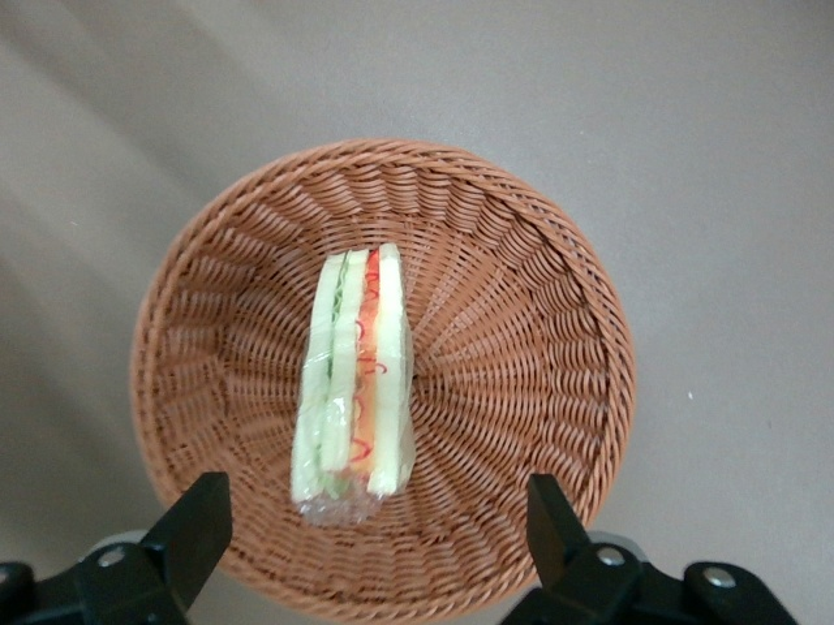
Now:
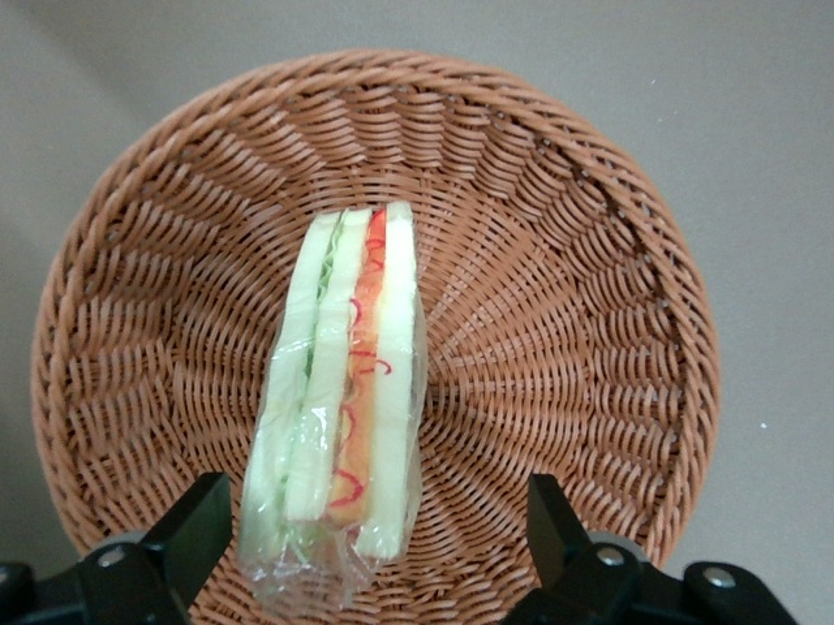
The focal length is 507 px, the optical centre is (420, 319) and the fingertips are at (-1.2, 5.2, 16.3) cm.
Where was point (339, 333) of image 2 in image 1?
[349, 347]
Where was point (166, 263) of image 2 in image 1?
[218, 299]
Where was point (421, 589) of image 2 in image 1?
[426, 536]
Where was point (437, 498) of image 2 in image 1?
[433, 464]
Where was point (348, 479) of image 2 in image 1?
[360, 444]
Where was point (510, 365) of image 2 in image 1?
[481, 359]
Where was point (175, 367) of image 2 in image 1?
[227, 376]
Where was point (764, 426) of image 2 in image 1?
[690, 395]
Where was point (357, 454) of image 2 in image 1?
[365, 428]
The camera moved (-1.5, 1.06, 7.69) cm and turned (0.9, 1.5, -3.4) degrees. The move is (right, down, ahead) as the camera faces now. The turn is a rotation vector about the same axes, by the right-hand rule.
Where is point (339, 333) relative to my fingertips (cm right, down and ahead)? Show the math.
In image 1: (349, 347)
Lens distortion: small
Without the rotation = (349, 347) rotated by (-0.9, -1.5, 3.4) degrees = (334, 350)
Disparity in y = 350 - 333 = 17 px
Pixels from centre = 350 - 319 = 31 px
Depth = (focal length * move down - pixels from centre * move ahead) / disparity = (507 * 1.06 - 31 * 7.69) / 17 = (537.42 - 238.39) / 17 = 299.03 / 17 = 17.6 cm
Right of the camera = (x - centre x) * depth / focal length = (339 - 420) * 17.6 / 507 = -2.8 cm
Down from the camera = (y - centre y) * depth / focal length = (333 - 319) * 17.6 / 507 = 0.5 cm
From the fingertips = (right, down, depth) - fingertips = (-2.8, 0.5, 17.6) - (-1.2, 5.2, 16.3) = (-1.6, -4.7, 1.3) cm
Would closing now pinch that exact spot? no
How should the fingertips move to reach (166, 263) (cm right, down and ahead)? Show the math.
In image 1: (218, 299)
Lens distortion: small
Without the rotation = (218, 299) rotated by (-0.9, -1.5, 3.4) degrees = (204, 294)
Disparity in x = 204 - 166 = 38 px
Pixels from centre = 204 - 420 = -216 px
Depth = (focal length * move right - pixels from centre * move ahead) / disparity = (507 * (-1.5) - (-216) * 7.69) / 38 = (-760.5 - (-1661.04)) / 38 = 900.54 / 38 = 23.7 cm
Right of the camera = (x - centre x) * depth / focal length = (166 - 420) * 23.7 / 507 = -11.9 cm
Down from the camera = (y - centre y) * depth / focal length = (263 - 319) * 23.7 / 507 = -2.6 cm
From the fingertips = (right, down, depth) - fingertips = (-11.9, -2.6, 23.7) - (-1.2, 5.2, 16.3) = (-10.7, -7.8, 7.4) cm
Would closing now pinch that exact spot? no
